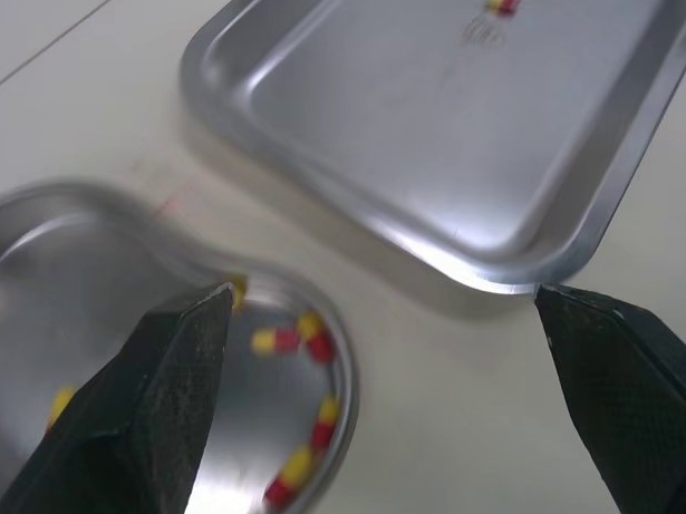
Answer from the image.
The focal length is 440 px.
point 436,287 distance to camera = 18.9 centimeters.
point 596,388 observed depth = 7.7 centimeters.
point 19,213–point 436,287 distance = 18.3 centimeters.
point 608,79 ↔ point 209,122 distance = 21.6 centimeters.
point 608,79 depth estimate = 24.2 centimeters.
